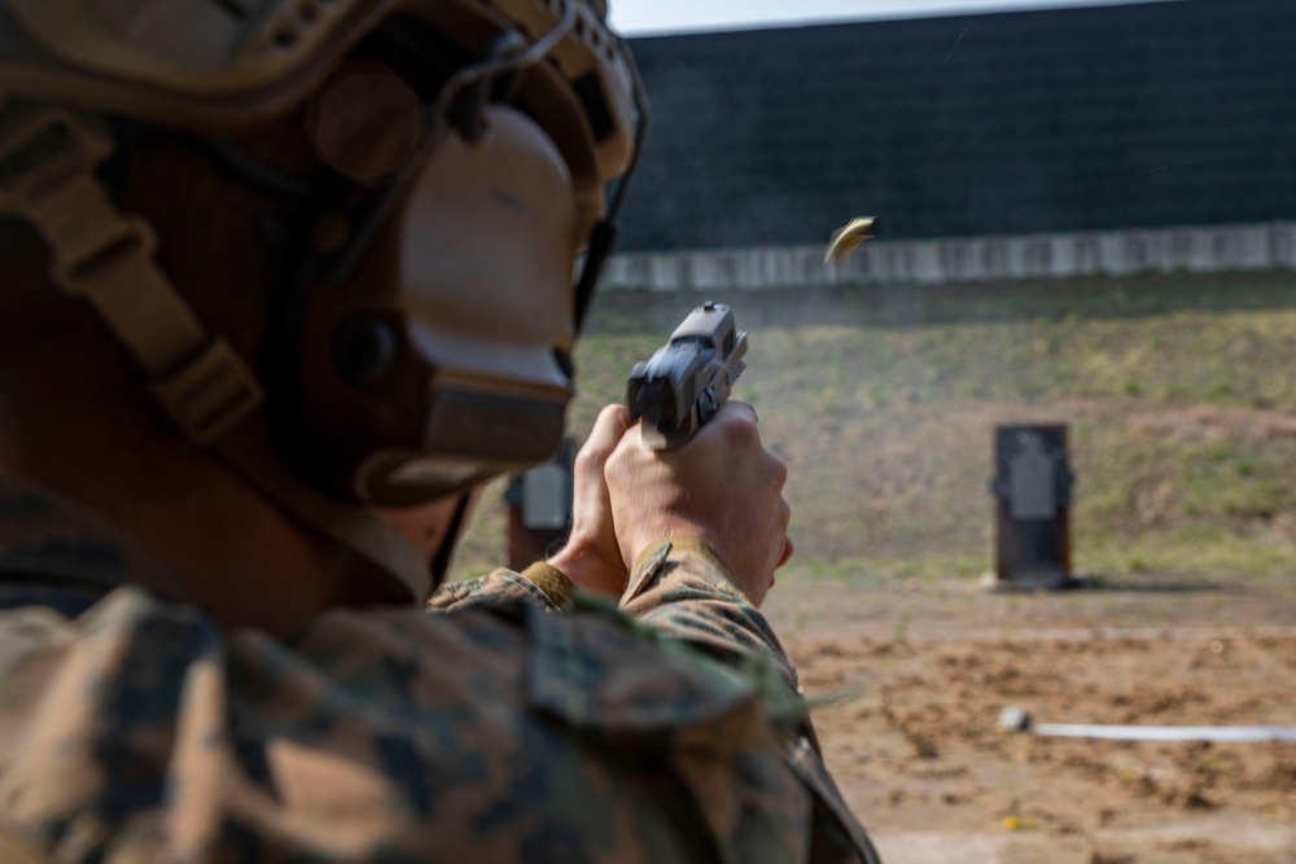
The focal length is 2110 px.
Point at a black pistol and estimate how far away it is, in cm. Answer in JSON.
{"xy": [687, 377], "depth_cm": 112.7}
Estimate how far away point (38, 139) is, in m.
0.755
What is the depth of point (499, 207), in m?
0.818
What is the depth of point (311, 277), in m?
0.793
